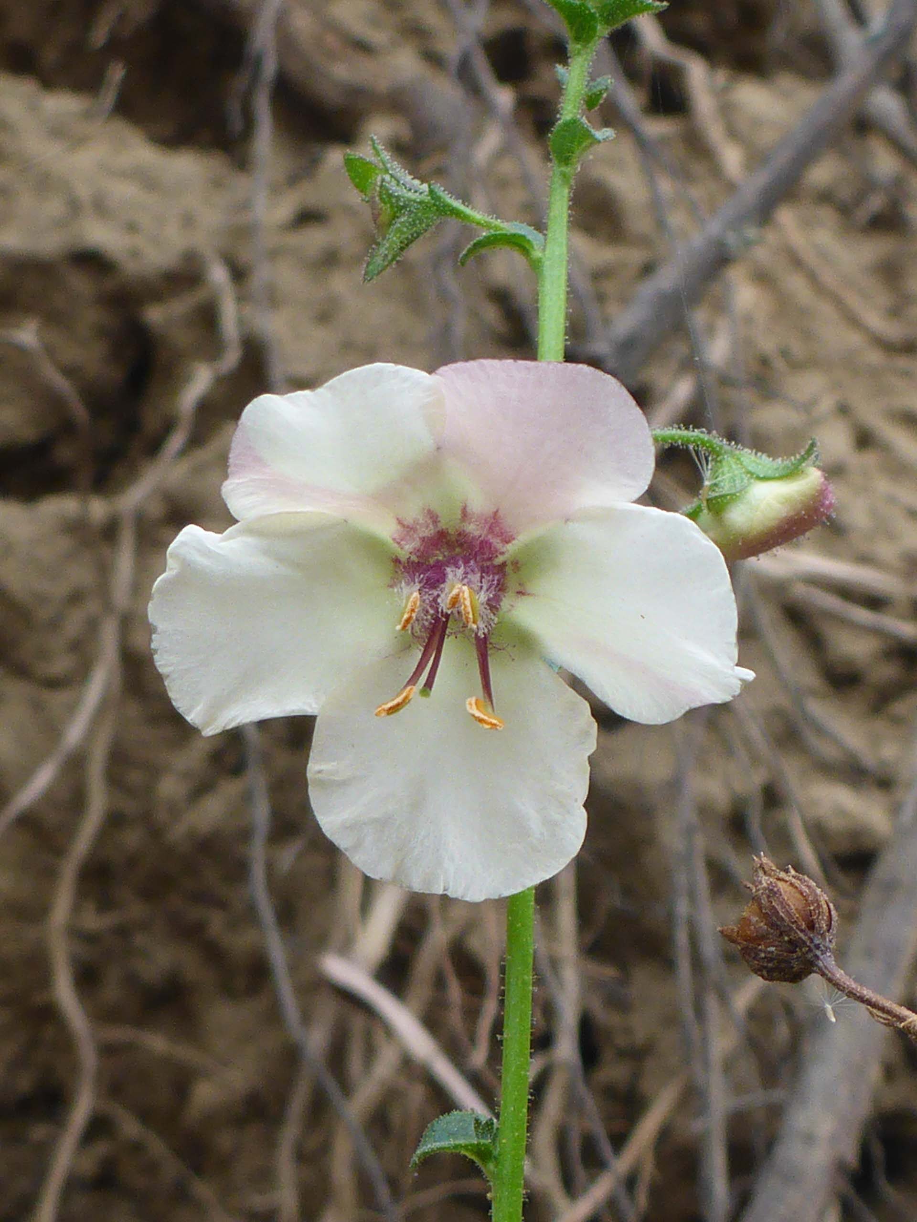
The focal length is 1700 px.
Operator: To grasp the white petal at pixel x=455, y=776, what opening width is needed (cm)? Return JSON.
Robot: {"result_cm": 1.4}
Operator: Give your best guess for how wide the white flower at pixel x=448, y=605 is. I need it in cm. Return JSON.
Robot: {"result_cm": 3.0}
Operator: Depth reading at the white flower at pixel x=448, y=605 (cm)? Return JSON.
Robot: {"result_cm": 8.8}
